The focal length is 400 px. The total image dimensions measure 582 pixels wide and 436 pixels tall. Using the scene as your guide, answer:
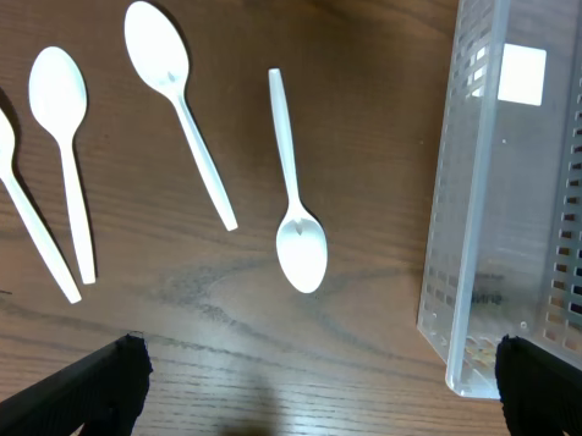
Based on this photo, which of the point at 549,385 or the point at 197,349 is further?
the point at 197,349

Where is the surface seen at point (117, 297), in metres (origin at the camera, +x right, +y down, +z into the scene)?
(-0.126, 0.058, 0.299)

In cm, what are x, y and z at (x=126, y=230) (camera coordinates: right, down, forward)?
(-11.9, 0.9, 29.7)

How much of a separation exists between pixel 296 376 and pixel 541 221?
9.23 inches

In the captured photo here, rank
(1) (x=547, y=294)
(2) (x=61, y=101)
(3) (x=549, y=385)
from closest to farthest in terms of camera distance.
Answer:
1. (3) (x=549, y=385)
2. (2) (x=61, y=101)
3. (1) (x=547, y=294)

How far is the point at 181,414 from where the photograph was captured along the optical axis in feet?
1.000

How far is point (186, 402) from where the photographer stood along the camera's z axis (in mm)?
305

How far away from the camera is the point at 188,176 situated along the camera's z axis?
0.975 feet

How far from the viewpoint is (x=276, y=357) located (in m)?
0.307

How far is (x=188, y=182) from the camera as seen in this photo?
29.7 centimetres

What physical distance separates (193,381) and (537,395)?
0.900 ft

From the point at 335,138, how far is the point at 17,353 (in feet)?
0.915

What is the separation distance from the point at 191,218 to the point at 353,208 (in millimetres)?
122

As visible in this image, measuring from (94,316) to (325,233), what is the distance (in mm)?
180

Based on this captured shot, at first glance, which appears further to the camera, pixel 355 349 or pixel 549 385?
pixel 355 349

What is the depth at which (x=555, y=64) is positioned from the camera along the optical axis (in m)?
0.306

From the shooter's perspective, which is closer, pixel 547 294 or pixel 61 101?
pixel 61 101

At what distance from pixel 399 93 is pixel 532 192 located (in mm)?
137

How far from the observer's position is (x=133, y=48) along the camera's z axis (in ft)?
0.935

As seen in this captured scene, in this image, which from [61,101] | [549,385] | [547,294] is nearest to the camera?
[549,385]

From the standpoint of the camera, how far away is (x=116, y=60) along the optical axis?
0.953 feet

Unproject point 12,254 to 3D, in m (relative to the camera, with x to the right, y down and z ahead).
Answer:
(-0.196, 0.026, 0.293)

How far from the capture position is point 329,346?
309 mm
